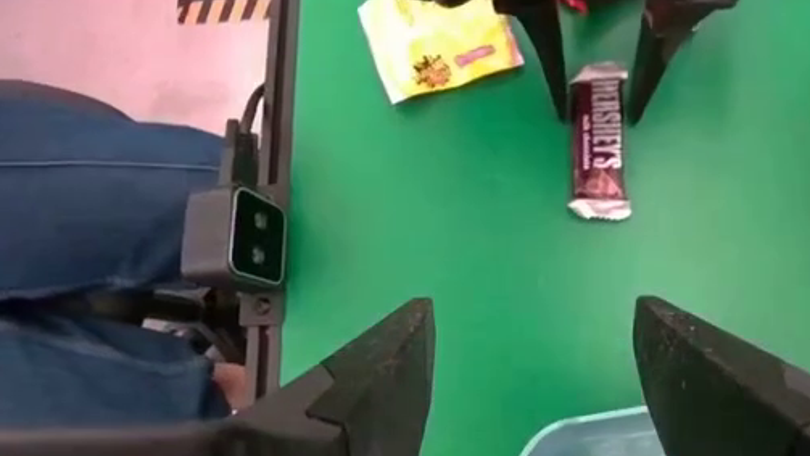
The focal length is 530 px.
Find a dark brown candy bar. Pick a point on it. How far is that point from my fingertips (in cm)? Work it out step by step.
Where the fingertips would meet: at (535, 330), depth ≈ 10.9 cm
Dark brown candy bar: at (599, 202), depth ≈ 27.0 cm
Ahead = object depth − fingertip depth = 27.0 − 10.9 = 16.1 cm
Right of the fingertips ≈ 4.9 cm
Down from the fingertips ≈ -3.8 cm
Total distance = √(ahead² + right² + down²) = √(16.1² + 4.9² + (-3.8)²) = 17.3 cm
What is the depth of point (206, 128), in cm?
117.8
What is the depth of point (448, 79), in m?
0.298
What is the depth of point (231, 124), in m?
0.268
